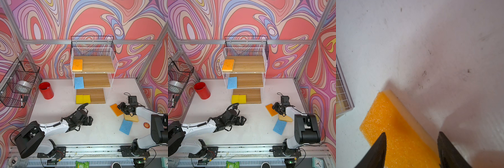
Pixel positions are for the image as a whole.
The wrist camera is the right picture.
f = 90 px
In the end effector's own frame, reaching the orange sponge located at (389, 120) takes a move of 2.3 centimeters left, 0.4 centimeters up and 1.7 centimeters forward.
